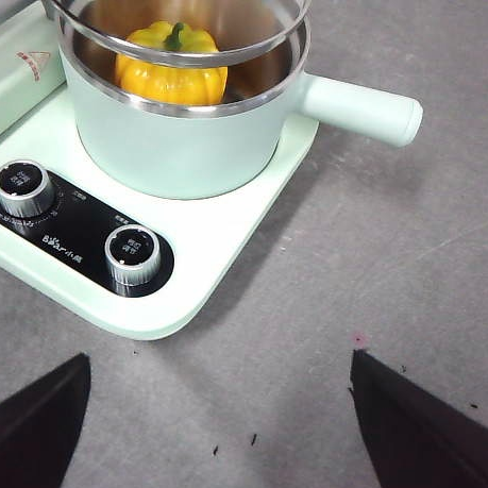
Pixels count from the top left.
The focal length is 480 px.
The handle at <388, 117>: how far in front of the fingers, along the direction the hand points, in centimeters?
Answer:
21.4 centimeters.
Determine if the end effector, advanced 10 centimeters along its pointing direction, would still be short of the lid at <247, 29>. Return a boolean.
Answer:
True
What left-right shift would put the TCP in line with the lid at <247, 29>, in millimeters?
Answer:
19 millimeters right, approximately.
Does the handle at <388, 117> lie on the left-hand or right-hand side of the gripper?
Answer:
Going by the photo, right.
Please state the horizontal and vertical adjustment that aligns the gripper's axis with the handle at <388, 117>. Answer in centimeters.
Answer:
It's 10.8 centimeters right and 4.2 centimeters up.
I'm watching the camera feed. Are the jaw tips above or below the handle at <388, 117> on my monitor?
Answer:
The jaw tips appear below the handle at <388, 117> in the image.
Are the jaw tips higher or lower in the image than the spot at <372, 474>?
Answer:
In the image, the jaw tips appear higher than the spot at <372, 474>.
